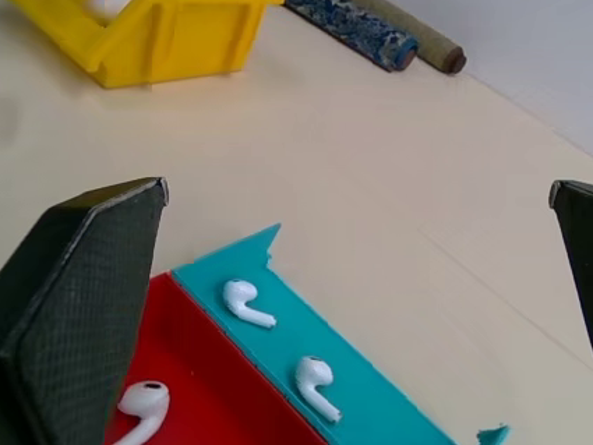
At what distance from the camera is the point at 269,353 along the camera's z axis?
0.850 ft

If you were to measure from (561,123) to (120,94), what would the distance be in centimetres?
59.5

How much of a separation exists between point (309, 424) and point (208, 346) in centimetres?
5.5

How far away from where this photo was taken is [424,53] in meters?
0.76

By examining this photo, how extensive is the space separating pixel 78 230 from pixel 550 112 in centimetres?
78.9

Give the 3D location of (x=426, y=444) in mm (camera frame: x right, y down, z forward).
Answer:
(60, 103, 256)

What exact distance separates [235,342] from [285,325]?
0.05m

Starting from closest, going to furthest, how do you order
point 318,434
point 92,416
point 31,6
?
1. point 92,416
2. point 318,434
3. point 31,6

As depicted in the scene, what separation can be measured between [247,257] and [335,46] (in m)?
0.47

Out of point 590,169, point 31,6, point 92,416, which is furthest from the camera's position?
point 590,169

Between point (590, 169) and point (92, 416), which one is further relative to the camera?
point (590, 169)

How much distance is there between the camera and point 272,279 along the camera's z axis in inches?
11.74

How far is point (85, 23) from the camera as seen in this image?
15.10 inches

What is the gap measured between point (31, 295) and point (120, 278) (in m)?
0.02

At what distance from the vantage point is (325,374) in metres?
0.25

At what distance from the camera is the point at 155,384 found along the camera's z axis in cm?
23.7

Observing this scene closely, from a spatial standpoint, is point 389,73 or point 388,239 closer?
point 388,239

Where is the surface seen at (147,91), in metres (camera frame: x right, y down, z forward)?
(-0.118, -0.104, 0.436)

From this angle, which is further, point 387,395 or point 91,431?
point 387,395

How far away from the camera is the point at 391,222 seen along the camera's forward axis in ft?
1.35

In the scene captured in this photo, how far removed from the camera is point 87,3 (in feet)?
1.41

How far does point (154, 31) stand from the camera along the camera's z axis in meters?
0.38

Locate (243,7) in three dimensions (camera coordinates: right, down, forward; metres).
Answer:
(-0.042, -0.171, 0.430)
